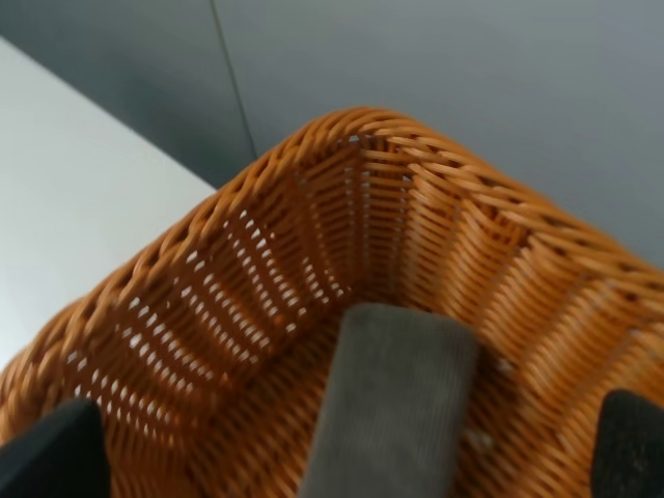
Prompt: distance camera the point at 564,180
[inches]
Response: 14.6

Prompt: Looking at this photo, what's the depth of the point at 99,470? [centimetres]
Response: 11.1

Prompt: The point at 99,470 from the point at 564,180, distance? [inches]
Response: 12.8

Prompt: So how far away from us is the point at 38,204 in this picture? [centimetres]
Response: 36.5

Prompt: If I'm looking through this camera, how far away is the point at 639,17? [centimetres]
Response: 29.0

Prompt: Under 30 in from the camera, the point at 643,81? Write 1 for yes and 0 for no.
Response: 1

